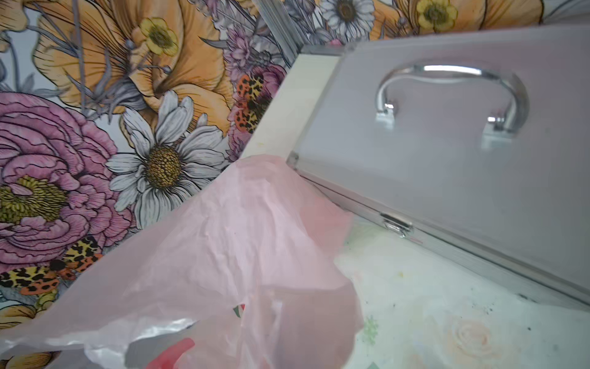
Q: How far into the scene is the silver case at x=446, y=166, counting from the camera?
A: ~0.15 m
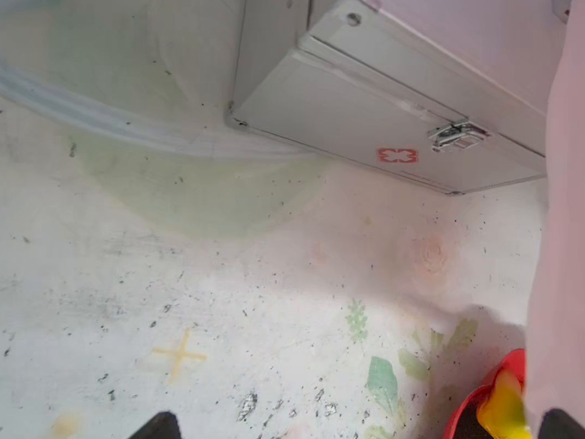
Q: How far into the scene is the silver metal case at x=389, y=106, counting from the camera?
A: ~0.21 m
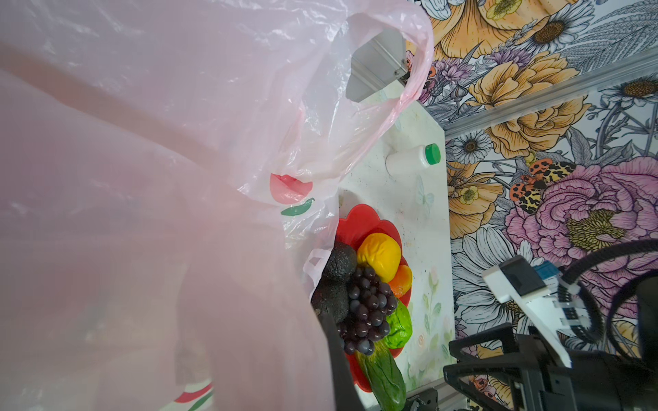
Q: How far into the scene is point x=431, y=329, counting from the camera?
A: ~0.56 m
